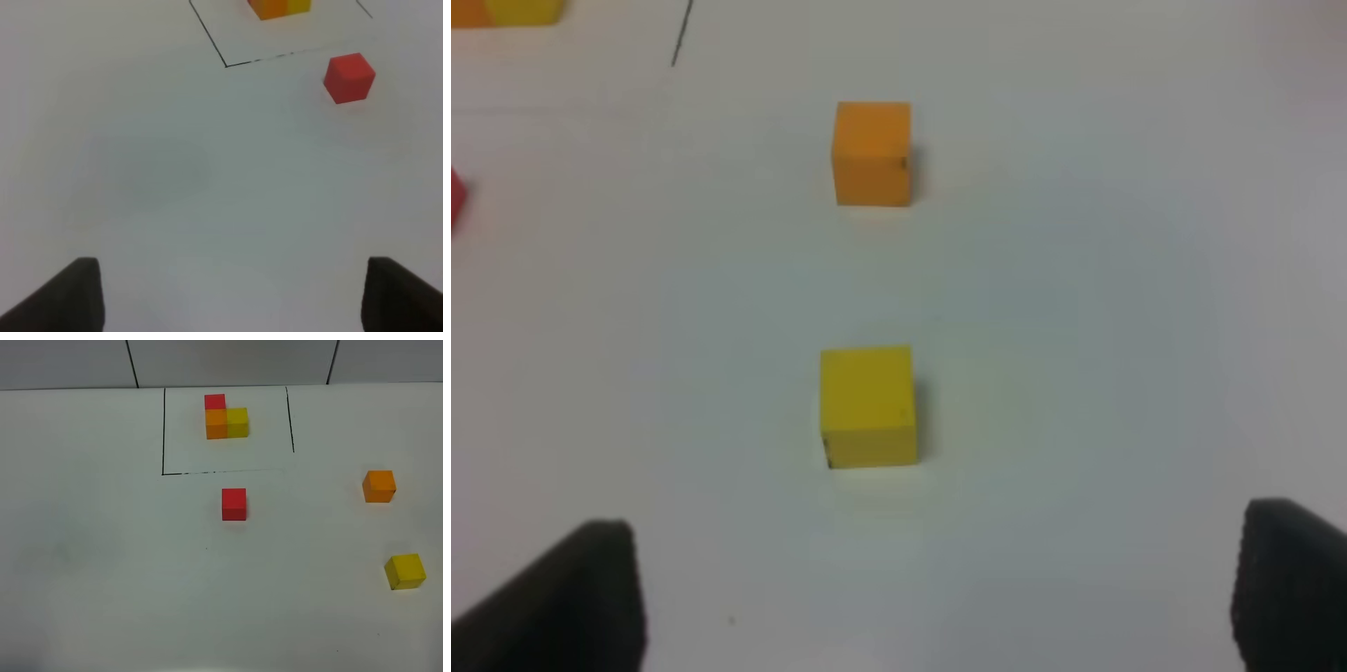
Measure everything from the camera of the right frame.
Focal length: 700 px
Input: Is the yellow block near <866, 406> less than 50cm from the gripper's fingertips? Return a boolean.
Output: true
